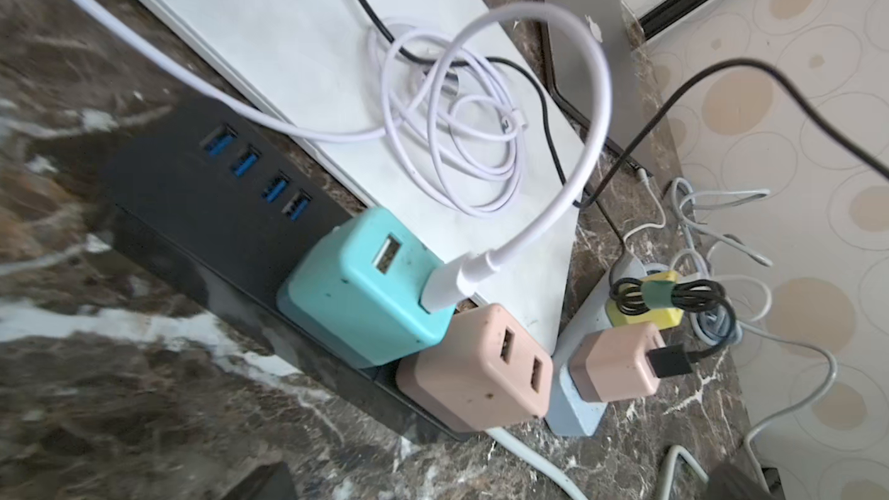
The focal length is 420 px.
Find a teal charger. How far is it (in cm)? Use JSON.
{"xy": [355, 286], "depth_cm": 11.7}
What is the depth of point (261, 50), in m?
0.183
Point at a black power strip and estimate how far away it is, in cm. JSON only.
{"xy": [220, 215], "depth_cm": 13.8}
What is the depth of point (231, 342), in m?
0.156
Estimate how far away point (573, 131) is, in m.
0.391
